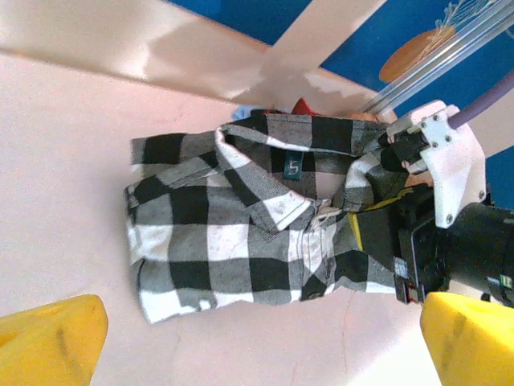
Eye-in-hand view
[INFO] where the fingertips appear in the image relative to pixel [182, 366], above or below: above
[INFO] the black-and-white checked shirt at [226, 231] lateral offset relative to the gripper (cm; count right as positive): -3.1
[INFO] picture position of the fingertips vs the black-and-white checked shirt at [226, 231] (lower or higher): lower
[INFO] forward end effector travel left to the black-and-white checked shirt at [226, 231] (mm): 173
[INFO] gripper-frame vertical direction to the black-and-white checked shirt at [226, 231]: down
